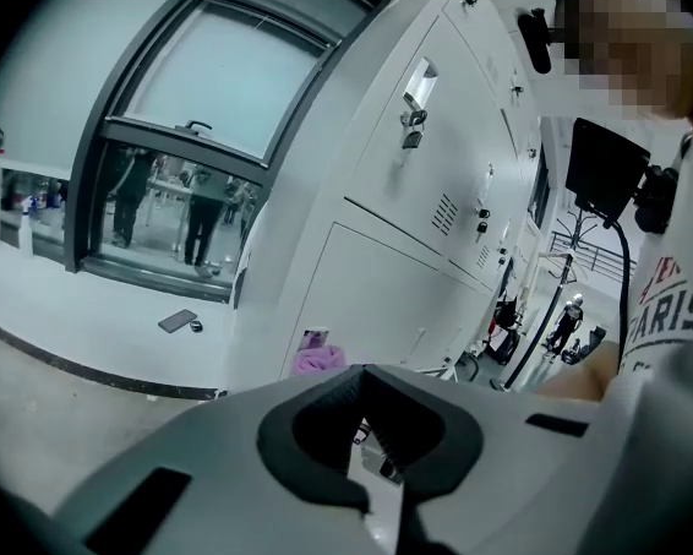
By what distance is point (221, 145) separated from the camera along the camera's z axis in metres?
0.616

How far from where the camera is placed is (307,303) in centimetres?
23.7

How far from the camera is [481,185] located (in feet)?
1.127

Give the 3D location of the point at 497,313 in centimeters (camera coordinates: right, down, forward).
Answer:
(183.2, 44.4, 182.0)

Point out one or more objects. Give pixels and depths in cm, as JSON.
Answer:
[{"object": "locker bank", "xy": [435, 173], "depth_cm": 25.8}, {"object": "cloth", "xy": [321, 359], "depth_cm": 24.8}]

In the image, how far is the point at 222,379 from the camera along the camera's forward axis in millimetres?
632

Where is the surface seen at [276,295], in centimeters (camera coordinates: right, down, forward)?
(-9.0, 2.3, 23.0)

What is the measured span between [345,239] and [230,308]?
1.740ft

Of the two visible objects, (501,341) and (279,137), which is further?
(501,341)

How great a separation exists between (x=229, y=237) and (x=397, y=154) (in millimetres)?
914

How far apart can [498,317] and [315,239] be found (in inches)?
99.33

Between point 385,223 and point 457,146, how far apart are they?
219mm

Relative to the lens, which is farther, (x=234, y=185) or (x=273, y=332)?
(x=234, y=185)

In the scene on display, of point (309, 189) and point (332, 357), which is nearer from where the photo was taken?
point (309, 189)

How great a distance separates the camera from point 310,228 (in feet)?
0.660

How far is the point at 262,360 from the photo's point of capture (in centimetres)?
23.9

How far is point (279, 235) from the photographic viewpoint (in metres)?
0.278

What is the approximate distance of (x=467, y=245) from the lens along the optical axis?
1.298 ft
